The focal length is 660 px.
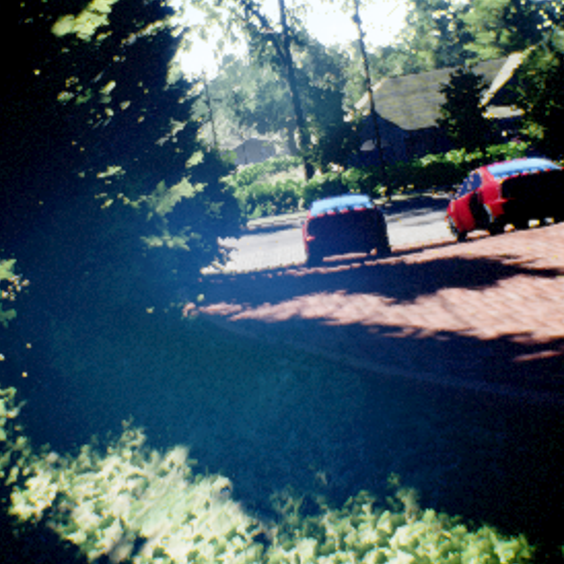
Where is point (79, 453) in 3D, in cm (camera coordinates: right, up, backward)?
(-221, -177, -752)

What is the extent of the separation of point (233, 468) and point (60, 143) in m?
6.04

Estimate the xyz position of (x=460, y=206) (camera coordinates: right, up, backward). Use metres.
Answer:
(4.41, 1.98, -16.49)

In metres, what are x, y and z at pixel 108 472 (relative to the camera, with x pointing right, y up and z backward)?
(-1.74, -1.80, -6.94)

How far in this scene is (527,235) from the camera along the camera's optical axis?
12.5 metres

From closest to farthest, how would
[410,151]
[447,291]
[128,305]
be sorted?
[447,291] → [128,305] → [410,151]

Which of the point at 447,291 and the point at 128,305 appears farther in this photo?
the point at 128,305

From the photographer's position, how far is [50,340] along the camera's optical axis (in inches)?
369

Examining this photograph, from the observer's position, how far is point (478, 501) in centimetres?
504

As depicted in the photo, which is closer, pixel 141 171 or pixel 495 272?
pixel 495 272

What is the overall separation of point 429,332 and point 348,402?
1.81 metres

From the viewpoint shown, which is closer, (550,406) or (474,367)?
(550,406)

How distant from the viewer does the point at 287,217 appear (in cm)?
3616

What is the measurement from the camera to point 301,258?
23745 millimetres

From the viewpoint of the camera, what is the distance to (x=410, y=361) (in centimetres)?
728

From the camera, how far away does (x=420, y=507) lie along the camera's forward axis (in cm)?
516

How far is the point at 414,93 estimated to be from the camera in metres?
49.6

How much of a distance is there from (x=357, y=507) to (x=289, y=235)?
81.1ft

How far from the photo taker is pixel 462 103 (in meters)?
34.2

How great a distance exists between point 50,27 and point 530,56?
20.3 m

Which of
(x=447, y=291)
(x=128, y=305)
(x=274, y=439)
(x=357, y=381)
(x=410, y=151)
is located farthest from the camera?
(x=410, y=151)

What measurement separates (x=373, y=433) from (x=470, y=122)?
30264mm

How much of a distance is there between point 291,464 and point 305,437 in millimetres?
334
